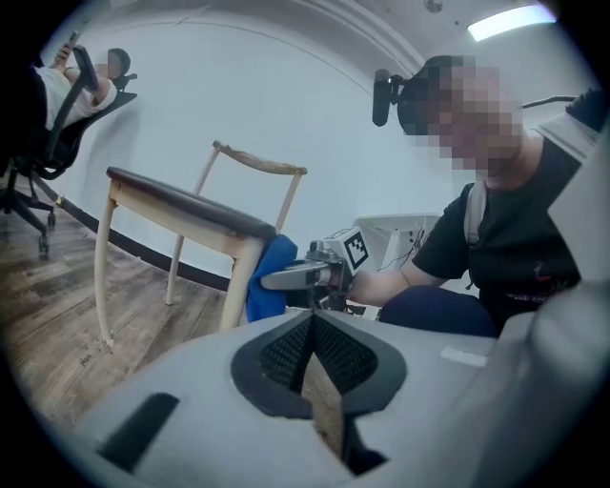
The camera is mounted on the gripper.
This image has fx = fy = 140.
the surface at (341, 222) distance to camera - 1.056 metres
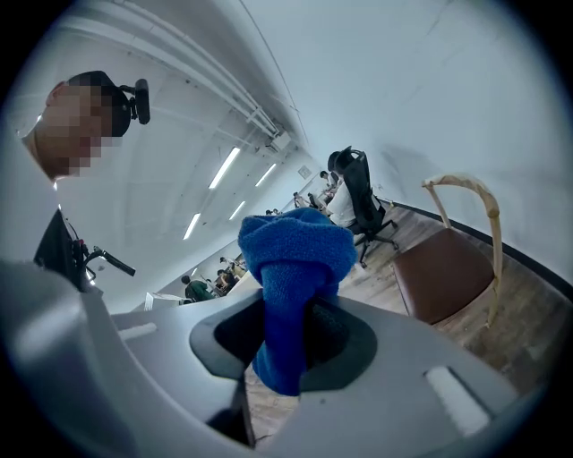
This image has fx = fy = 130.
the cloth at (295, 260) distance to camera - 0.078 metres
